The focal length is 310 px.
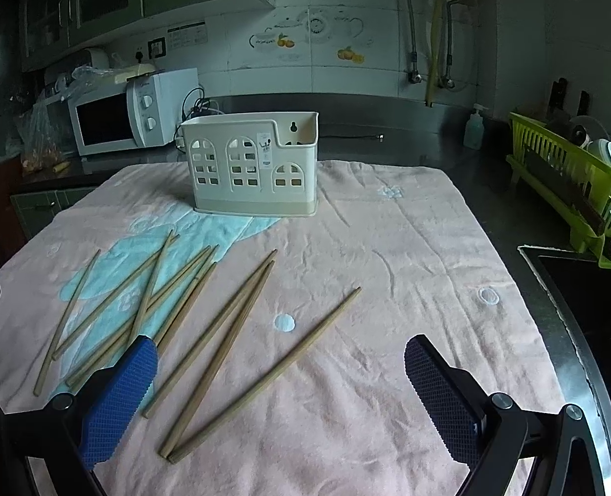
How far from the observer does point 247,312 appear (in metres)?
0.285

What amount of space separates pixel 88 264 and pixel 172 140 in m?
0.681

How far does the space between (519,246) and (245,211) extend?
1.484 ft

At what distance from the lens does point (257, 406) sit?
20.6 centimetres

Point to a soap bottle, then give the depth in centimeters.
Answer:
[473,128], 87.9 centimeters

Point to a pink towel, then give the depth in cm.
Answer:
(403, 253), 36.7 cm

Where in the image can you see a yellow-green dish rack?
(590, 192)

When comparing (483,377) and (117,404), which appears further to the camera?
(483,377)

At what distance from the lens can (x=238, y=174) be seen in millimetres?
415

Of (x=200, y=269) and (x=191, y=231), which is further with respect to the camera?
(x=191, y=231)

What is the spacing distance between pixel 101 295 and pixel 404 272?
14.06 inches

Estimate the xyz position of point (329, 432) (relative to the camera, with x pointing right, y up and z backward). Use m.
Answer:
(0.020, -0.132, -0.189)

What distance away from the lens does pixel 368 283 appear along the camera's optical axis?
0.324m

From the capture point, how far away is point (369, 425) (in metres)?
0.193

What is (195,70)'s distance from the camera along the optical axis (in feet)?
3.139

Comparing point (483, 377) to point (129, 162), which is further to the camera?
point (129, 162)

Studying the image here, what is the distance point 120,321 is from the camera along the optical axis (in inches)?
10.64

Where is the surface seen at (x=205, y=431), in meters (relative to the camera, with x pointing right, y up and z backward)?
(-0.070, -0.134, -0.184)

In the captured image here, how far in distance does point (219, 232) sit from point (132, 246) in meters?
0.129

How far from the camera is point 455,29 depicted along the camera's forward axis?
81.7 centimetres
